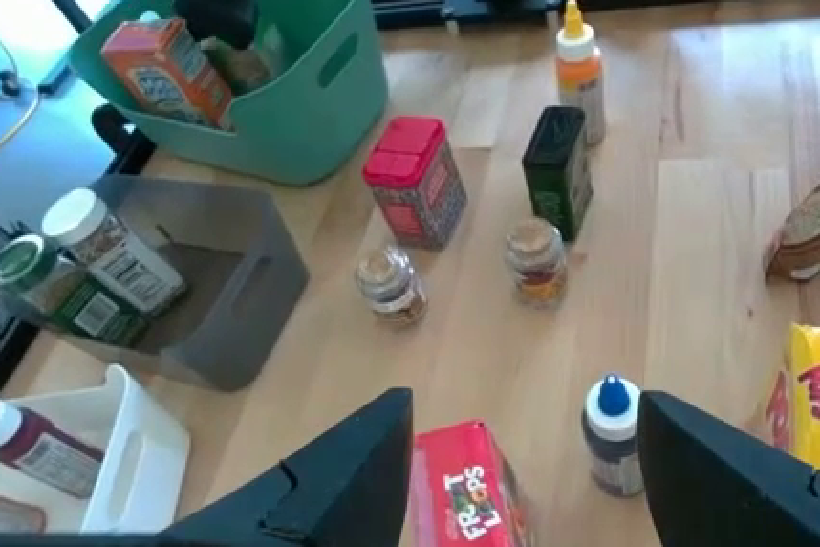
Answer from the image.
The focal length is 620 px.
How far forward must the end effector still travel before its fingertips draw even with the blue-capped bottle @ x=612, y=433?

I'd say 6.1 inches.

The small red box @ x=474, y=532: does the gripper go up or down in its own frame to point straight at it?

For pointing at the small red box @ x=474, y=532, the required vertical shift in gripper coordinates is down.

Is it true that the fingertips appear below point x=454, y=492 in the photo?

No.

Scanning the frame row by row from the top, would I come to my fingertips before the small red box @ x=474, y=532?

Yes.

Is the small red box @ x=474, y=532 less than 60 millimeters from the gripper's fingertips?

no

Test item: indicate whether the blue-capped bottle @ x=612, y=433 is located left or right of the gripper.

Right!

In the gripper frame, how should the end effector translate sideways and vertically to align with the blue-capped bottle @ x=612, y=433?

Go 2.3 inches to the right and 3.9 inches down.

